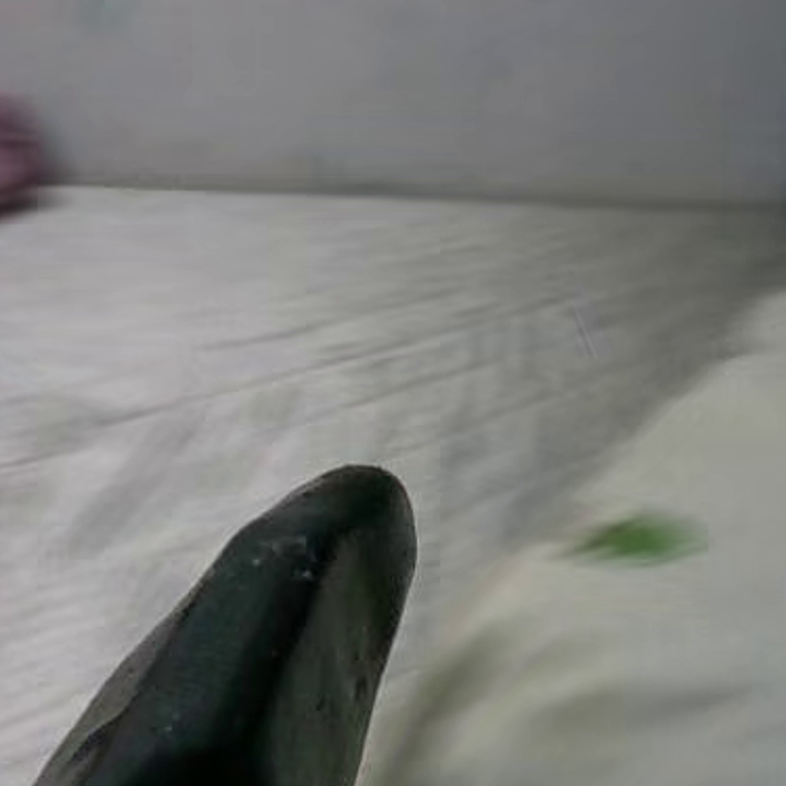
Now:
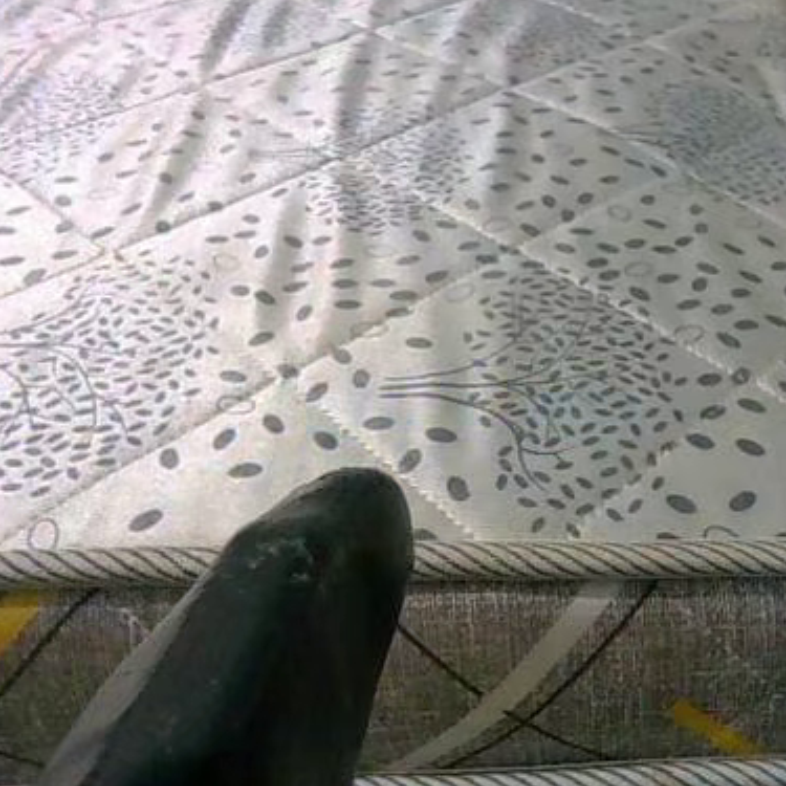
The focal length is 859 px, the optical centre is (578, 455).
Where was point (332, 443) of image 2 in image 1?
out of view
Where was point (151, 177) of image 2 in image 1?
hidden
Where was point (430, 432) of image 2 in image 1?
out of view
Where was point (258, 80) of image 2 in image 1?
hidden
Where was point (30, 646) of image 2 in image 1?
out of view
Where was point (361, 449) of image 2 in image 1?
out of view
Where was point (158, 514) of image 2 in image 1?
out of view
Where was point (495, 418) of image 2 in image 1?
out of view
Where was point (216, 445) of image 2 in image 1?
out of view
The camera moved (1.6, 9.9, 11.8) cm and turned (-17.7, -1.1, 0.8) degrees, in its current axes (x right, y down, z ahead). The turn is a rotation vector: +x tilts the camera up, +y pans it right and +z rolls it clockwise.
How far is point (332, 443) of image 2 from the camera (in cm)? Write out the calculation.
In image 1: out of view, so can't triangulate
Estimated depth ≈ 24.7 cm
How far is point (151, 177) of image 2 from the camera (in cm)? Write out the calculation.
In image 1: hidden, so can't triangulate
Estimated depth ≈ 34.1 cm
